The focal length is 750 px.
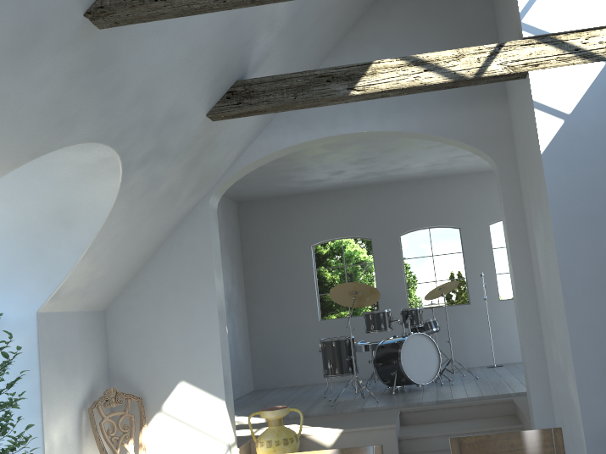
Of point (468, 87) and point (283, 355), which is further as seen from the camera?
point (283, 355)

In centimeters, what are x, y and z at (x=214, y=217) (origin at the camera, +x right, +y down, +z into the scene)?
(-81, -9, 692)

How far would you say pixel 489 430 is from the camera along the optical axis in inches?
281

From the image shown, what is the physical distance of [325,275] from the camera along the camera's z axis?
1187 centimetres

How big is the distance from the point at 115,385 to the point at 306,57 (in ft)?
10.9

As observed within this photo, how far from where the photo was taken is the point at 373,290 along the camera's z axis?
906cm

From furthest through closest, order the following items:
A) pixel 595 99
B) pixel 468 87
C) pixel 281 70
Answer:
pixel 468 87 → pixel 281 70 → pixel 595 99

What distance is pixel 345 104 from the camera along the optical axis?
21.9 ft

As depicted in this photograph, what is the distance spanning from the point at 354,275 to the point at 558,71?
697 cm

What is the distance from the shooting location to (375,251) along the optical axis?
38.3ft

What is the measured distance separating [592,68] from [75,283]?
4.13 metres

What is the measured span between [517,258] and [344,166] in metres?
4.02

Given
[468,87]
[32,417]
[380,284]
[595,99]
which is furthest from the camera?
[380,284]

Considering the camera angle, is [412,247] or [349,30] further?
[412,247]

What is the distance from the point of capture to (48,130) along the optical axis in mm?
4095

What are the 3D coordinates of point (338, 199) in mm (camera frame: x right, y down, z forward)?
(564, -435, 11838)

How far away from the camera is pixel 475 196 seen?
452 inches

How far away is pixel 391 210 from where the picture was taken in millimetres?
11681

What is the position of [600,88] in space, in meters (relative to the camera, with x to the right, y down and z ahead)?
(2.07, -0.96, 5.07)

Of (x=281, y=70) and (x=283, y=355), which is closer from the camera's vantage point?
(x=281, y=70)

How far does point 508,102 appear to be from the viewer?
6.43 m

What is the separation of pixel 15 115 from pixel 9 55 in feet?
1.40

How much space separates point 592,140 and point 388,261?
669 centimetres
